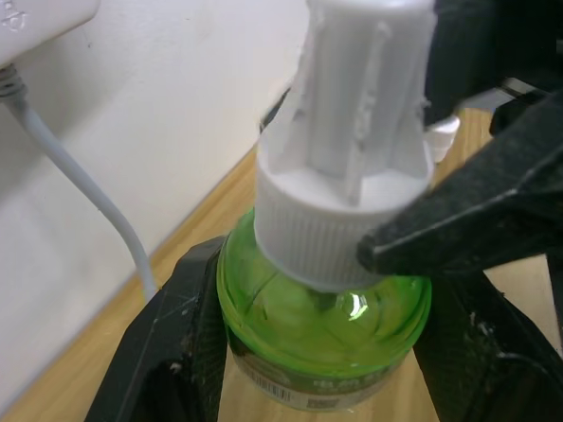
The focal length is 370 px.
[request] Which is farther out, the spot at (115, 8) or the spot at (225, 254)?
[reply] the spot at (115, 8)
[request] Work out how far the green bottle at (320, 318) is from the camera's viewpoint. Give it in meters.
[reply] approximately 0.063 m
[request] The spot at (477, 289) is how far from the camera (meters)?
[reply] approximately 0.065 m
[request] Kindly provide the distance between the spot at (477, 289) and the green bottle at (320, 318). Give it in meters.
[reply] approximately 0.028 m
